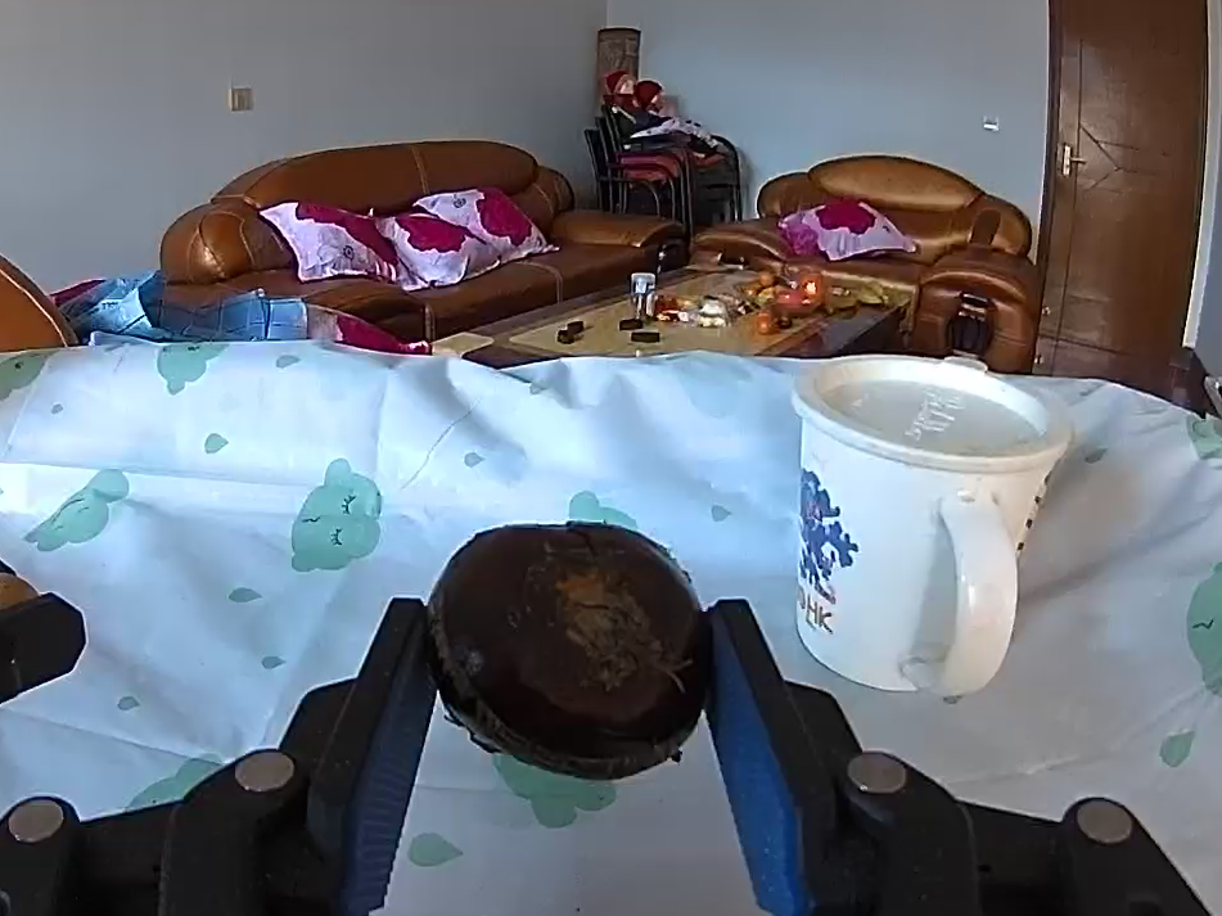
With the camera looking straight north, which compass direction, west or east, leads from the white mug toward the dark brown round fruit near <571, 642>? west
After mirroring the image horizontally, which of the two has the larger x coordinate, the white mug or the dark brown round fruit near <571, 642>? the dark brown round fruit
